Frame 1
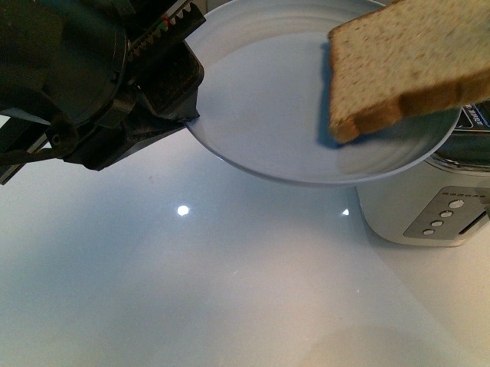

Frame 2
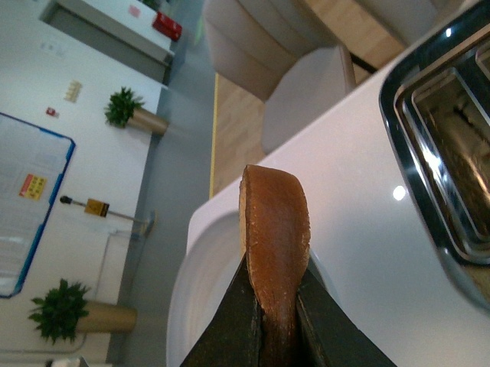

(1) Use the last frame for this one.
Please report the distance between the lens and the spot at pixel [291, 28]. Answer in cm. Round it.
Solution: About 119 centimetres
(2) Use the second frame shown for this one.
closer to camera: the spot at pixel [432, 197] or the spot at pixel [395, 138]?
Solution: The spot at pixel [432, 197]
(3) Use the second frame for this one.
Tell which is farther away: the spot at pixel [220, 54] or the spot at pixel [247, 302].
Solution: The spot at pixel [220, 54]
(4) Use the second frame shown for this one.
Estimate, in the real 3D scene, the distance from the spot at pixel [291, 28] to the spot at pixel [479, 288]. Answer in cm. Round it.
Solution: About 122 centimetres
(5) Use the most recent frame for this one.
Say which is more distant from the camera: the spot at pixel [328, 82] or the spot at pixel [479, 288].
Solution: The spot at pixel [328, 82]
